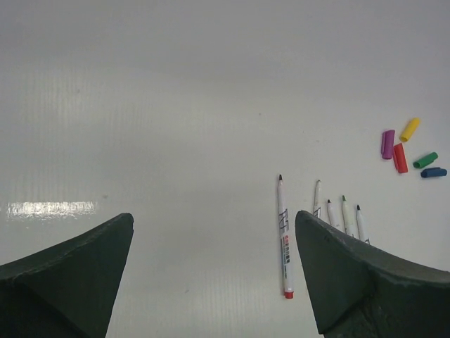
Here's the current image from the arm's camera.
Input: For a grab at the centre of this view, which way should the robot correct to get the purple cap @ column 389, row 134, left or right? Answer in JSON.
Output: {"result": "right"}
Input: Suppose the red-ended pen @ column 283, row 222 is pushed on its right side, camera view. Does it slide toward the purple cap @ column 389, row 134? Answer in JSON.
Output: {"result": "no"}
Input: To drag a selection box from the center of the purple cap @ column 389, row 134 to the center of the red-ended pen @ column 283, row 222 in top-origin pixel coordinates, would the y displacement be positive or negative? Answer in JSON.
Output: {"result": "positive"}
